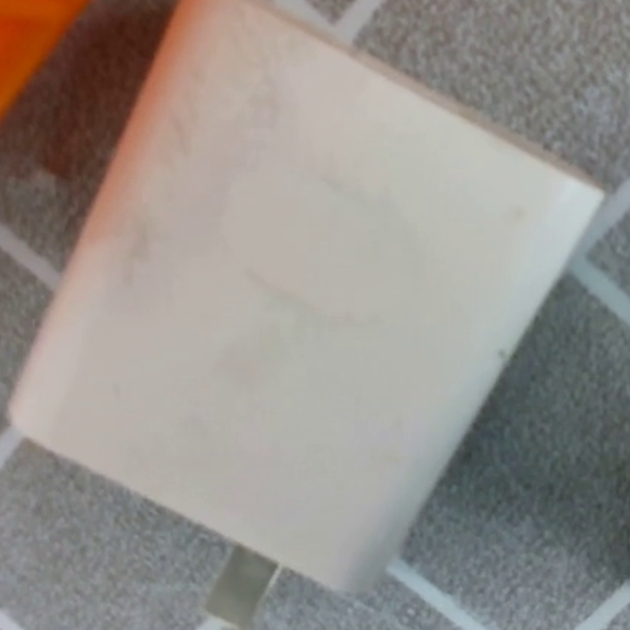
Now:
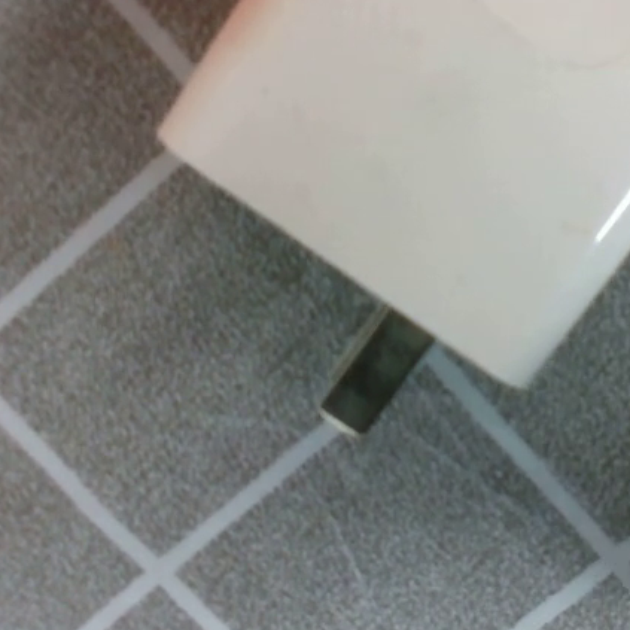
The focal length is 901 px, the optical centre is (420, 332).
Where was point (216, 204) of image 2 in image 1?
hidden
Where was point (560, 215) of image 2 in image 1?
[369, 447]
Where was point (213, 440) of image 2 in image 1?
[149, 604]
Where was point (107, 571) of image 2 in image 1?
out of view
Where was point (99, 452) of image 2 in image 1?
[54, 621]
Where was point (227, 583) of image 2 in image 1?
out of view
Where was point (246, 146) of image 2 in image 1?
[78, 421]
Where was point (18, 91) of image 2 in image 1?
out of view
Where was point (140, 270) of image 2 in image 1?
[60, 465]
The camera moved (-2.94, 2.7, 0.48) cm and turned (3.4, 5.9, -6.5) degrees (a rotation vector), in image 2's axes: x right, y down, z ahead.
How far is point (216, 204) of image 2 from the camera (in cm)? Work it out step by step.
In image 1: hidden, so can't triangulate
Depth by eye ≈ 11.2 cm
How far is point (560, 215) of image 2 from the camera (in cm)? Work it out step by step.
In image 1: (369, 447)
Lens distortion: small
With the camera's turn undone = (369, 447) rotated by (-3.4, -5.9, 6.5) degrees = (258, 491)
Shift in x = 258 − 560 = -302 px
Pixels from centre = 258 − 420 = -162 px
Depth = (focal length × move right − pixels from centre × move ahead) ÷ shift = (901 × (-2.94) − (-162) × 0.48) ÷ (-302) = (-2648.94 − (-77.76)) ÷ (-302) = -2571.18 ÷ (-302) = 8.5 cm
